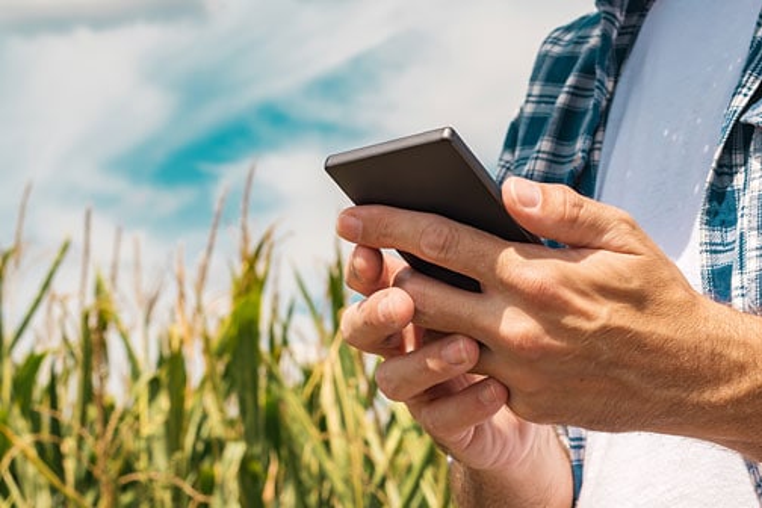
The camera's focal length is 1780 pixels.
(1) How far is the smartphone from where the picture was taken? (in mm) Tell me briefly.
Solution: I'd estimate 760 mm.
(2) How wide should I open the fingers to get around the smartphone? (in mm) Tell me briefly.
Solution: I'd estimate 57 mm.
